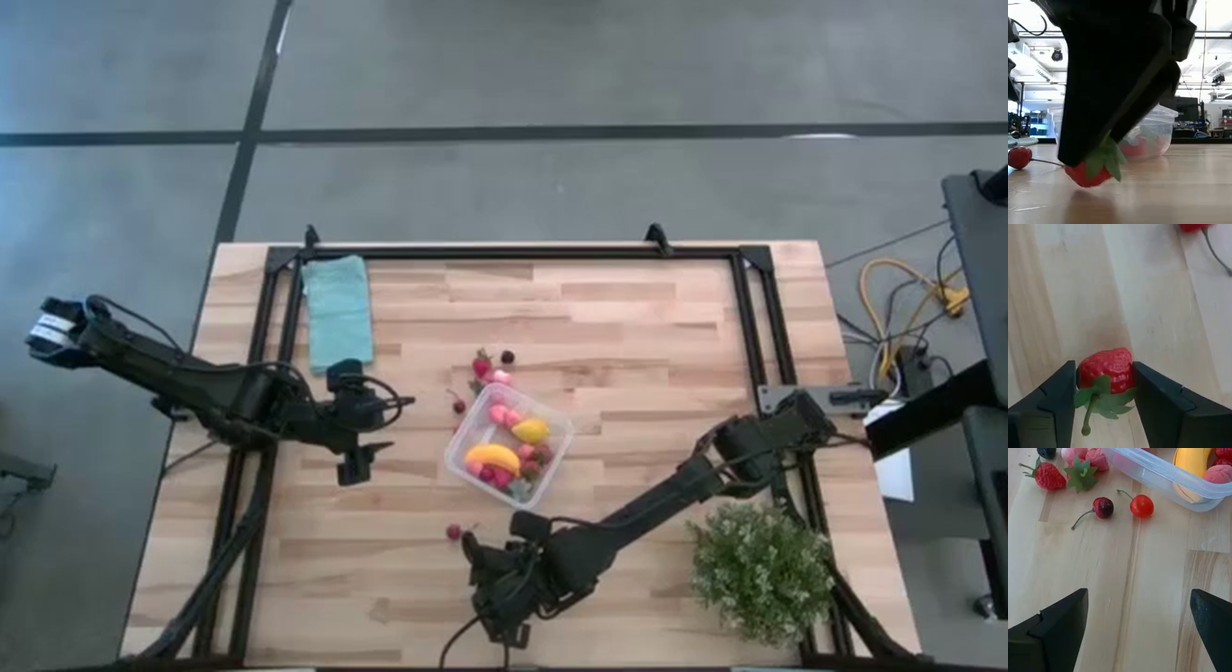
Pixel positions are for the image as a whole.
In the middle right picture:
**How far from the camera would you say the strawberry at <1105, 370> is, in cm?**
10.1 cm

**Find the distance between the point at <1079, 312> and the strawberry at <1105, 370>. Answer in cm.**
4.4 cm

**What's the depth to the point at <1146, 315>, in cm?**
12.8 cm

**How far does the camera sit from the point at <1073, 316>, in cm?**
12.4 cm

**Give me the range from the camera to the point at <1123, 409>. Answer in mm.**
108 mm

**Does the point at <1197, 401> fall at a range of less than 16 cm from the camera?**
Yes

